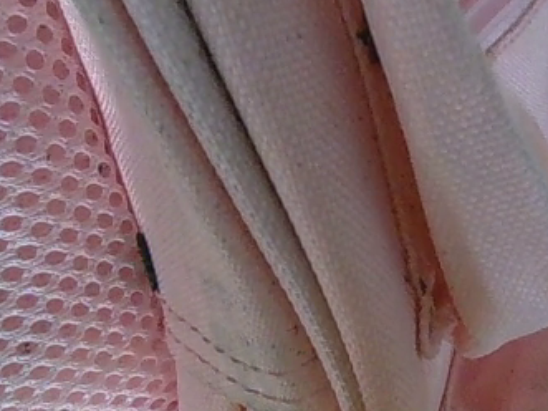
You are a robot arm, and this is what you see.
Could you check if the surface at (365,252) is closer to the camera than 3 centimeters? No.
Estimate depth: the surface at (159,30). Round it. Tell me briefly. Along the camera's viewing axis, the surface at (159,30) is 7 centimeters out.
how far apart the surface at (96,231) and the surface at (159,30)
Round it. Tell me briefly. The distance separating the surface at (96,231) and the surface at (159,30) is roughly 5 centimeters.
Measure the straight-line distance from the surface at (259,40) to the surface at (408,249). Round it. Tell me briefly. The surface at (259,40) and the surface at (408,249) sit about 4 centimeters from each other.
